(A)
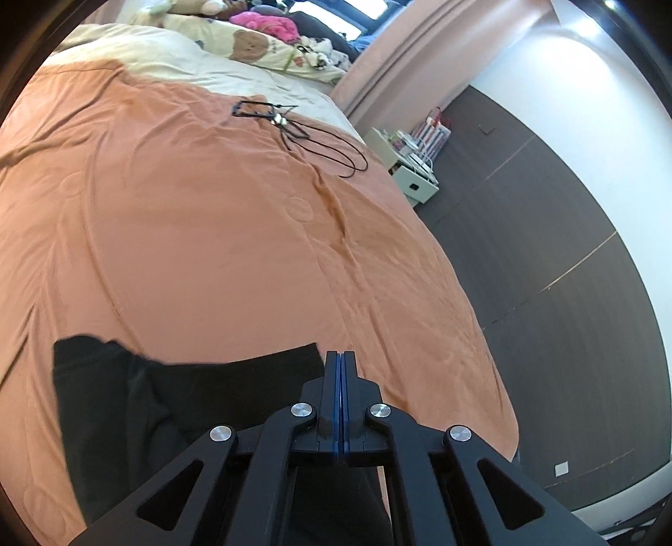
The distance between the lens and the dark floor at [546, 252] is ninety-six centimetres.
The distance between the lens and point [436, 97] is one hundred sixteen centimetres.
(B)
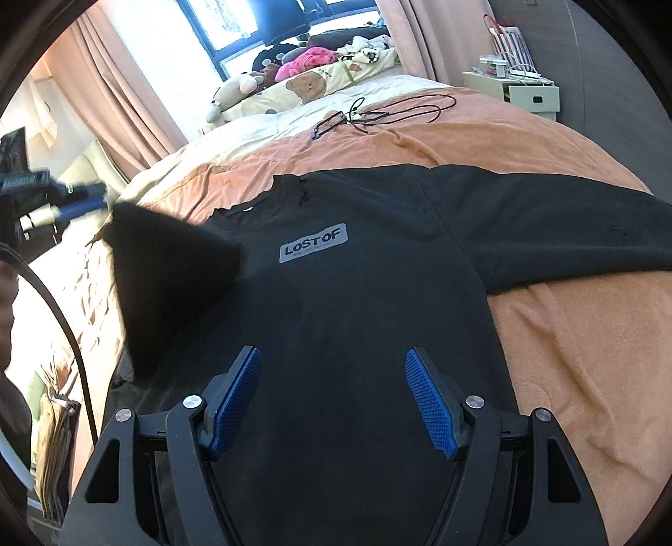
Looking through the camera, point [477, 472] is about five centimetres away.
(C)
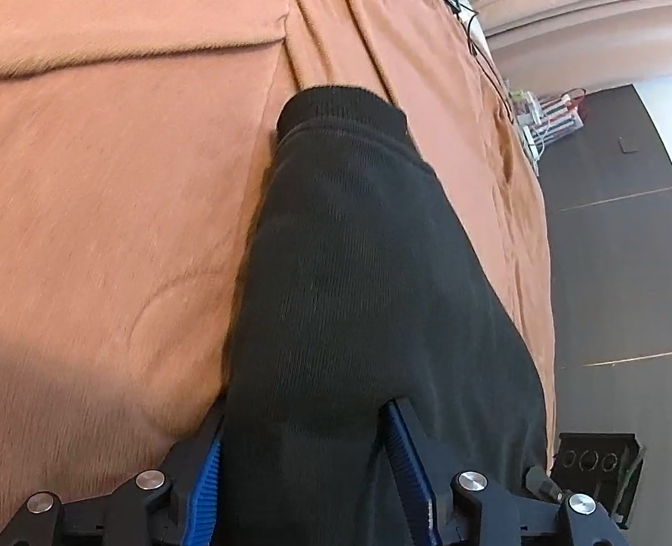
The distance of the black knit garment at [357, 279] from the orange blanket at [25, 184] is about ten centimetres.
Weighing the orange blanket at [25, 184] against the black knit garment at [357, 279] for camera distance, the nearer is the orange blanket.
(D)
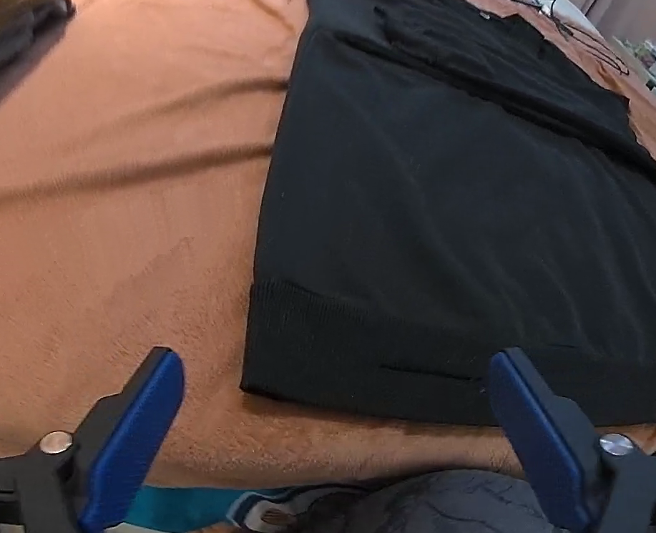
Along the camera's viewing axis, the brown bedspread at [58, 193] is twenty centimetres out.
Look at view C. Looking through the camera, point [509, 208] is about fifty-one centimetres away.
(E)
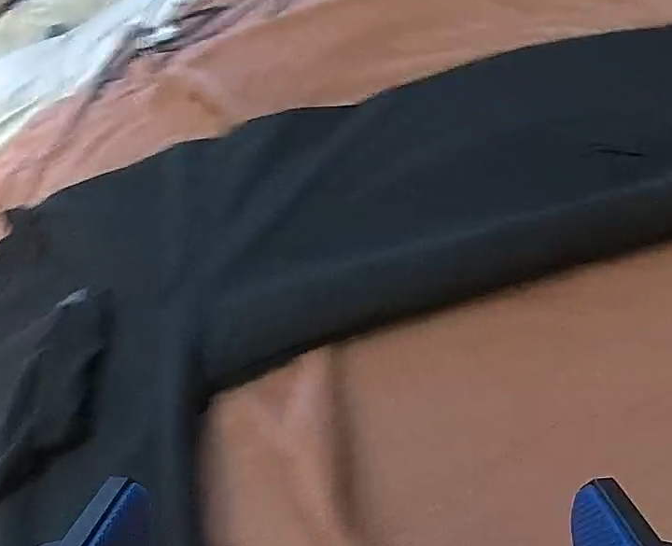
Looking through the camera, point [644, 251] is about twenty-one centimetres away.
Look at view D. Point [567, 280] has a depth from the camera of twenty-nine centimetres.
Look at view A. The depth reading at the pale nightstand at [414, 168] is one hundred twenty-six centimetres.
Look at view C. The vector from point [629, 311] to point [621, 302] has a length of five centimetres.
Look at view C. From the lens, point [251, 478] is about nine centimetres away.
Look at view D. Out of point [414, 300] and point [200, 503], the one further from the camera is point [200, 503].
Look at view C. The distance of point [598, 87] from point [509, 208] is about one hundred fifty-seven centimetres.
